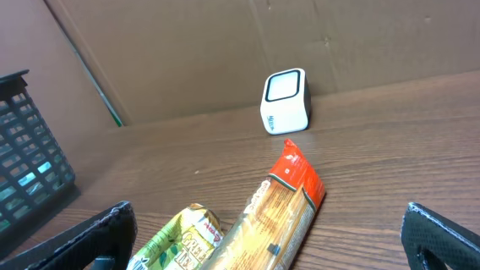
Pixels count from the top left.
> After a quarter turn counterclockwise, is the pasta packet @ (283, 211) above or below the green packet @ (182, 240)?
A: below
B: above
B
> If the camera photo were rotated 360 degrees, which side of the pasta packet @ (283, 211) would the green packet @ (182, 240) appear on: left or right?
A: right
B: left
B
